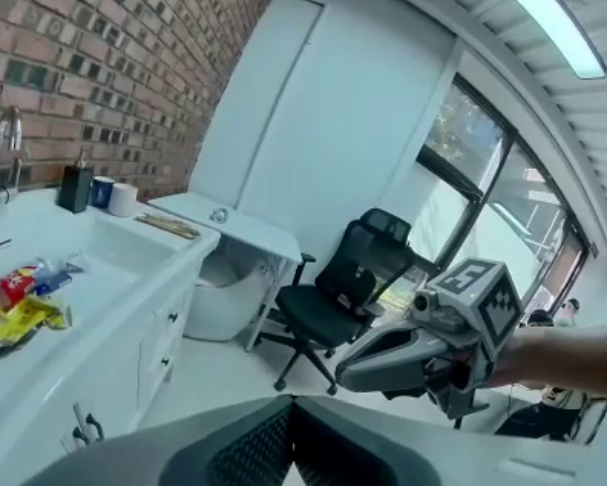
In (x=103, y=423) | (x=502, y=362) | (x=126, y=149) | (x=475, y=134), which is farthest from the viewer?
(x=475, y=134)

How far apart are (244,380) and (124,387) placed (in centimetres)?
89.3

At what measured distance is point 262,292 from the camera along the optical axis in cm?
132.8

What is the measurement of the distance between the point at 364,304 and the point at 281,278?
0.60 metres

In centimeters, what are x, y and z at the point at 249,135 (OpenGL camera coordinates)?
(-36.0, 74.1, -153.3)

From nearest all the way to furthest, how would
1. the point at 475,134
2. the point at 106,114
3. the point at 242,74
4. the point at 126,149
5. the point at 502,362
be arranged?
1. the point at 502,362
2. the point at 106,114
3. the point at 126,149
4. the point at 242,74
5. the point at 475,134

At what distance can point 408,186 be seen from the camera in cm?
201.0

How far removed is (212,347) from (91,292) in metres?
1.01

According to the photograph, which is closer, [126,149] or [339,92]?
[126,149]

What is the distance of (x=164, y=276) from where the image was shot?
16.48 inches

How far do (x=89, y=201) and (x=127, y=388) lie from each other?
0.60 meters

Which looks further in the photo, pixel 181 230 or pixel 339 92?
pixel 339 92

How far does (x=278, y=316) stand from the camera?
6.178ft

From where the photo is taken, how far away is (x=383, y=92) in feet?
4.89

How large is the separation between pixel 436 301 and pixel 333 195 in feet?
4.84

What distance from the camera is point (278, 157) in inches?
61.70

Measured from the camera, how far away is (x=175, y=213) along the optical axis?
1.00 metres

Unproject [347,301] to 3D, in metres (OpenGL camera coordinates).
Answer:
(0.318, -0.413, -1.611)

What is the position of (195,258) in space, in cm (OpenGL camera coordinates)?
(-28.7, -3.4, -58.0)

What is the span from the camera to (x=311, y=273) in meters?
1.77

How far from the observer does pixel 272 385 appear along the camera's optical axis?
122.1 cm

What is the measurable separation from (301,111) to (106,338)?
1.64 metres
